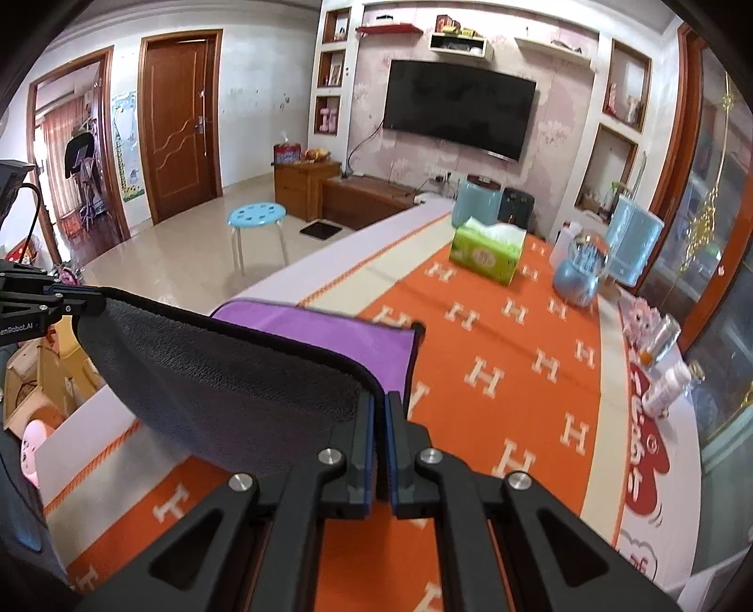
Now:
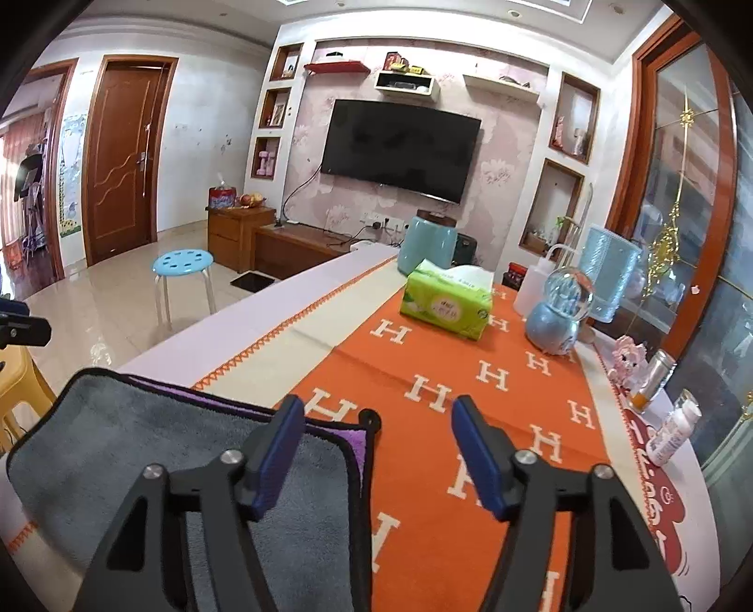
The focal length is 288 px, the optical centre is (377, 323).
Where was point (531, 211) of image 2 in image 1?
[586, 174]
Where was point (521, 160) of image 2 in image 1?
[576, 123]
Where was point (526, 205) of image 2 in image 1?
[582, 168]
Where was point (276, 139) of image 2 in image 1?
[336, 97]
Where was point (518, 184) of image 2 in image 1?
[574, 146]
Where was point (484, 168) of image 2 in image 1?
[541, 129]
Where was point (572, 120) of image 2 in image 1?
[626, 87]
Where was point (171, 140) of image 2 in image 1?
[228, 103]
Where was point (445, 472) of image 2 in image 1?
[465, 367]
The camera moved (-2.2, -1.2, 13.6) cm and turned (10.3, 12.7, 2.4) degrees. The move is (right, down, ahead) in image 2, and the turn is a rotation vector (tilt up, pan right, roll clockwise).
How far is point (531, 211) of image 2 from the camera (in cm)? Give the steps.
Same point in image 1: (586, 174)
Lens distortion: too large to triangulate
Estimated depth ≈ 158.6 cm
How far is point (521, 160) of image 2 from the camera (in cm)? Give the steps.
Same point in image 1: (576, 123)
Lens distortion: too large to triangulate
Estimated depth ≈ 151.7 cm
